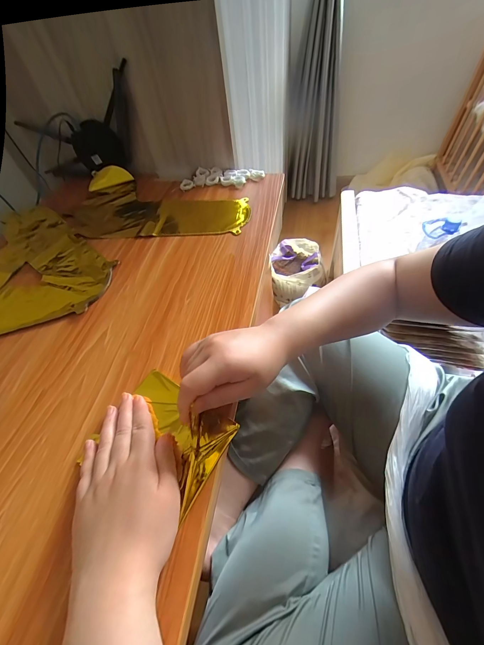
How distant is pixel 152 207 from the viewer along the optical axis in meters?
0.563

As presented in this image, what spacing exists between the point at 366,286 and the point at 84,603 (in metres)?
0.391

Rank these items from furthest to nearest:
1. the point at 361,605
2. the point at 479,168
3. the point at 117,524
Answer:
the point at 479,168, the point at 361,605, the point at 117,524

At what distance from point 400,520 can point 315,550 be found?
122 millimetres

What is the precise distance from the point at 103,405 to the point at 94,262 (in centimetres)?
27.3

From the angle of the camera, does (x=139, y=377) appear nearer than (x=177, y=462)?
No

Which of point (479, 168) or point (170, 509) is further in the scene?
point (479, 168)

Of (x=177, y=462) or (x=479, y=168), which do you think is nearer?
(x=177, y=462)

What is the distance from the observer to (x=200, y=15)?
0.432m

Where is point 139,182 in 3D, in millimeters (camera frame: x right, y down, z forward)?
(-239, -328, 638)

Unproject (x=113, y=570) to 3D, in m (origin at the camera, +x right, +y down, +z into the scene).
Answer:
(-0.088, 0.170, 0.187)

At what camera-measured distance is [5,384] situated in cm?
34.2

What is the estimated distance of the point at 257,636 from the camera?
0.298 metres

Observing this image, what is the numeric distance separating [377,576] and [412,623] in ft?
0.155

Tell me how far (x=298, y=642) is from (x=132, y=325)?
0.412 m

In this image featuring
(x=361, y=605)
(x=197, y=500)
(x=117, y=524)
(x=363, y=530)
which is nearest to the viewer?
(x=117, y=524)

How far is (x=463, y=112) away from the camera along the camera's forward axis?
1282mm

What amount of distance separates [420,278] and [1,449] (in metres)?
0.528

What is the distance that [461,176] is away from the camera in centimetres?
128.4

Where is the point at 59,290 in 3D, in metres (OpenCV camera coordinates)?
(-0.288, -0.051, 0.432)

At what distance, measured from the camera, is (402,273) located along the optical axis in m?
0.360

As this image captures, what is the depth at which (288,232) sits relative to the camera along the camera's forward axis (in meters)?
1.671

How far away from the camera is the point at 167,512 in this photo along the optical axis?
220mm
